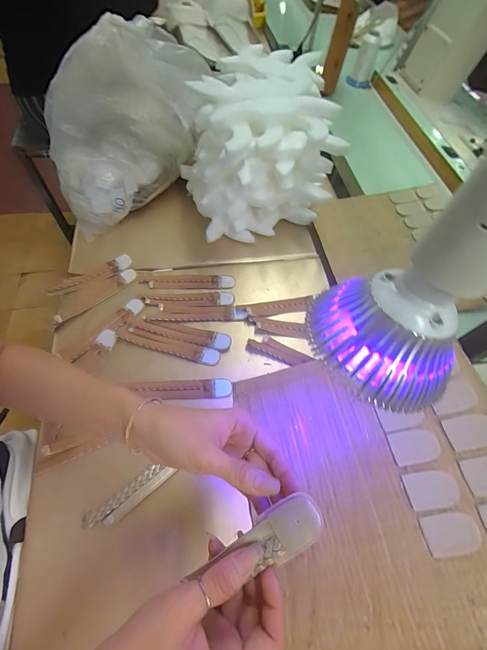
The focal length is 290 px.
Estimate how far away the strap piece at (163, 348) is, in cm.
43.3
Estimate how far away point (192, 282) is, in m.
0.489
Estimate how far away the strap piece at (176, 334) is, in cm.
44.1
